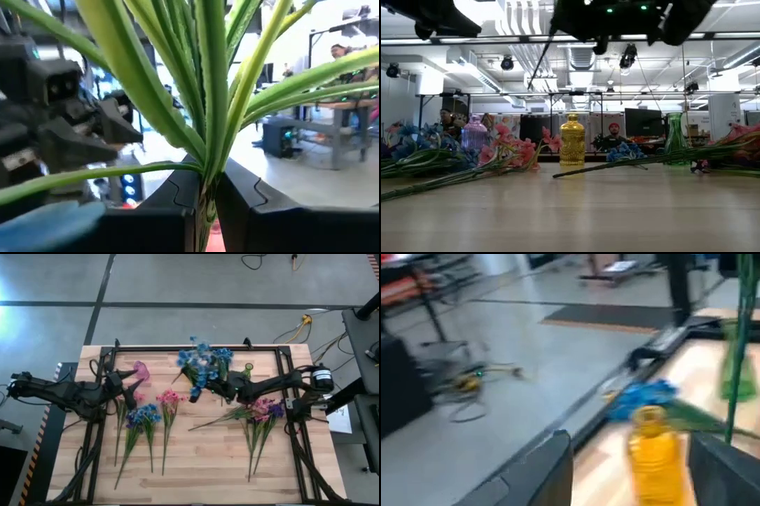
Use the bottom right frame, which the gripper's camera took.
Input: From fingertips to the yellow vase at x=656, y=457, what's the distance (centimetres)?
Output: About 28.4cm.
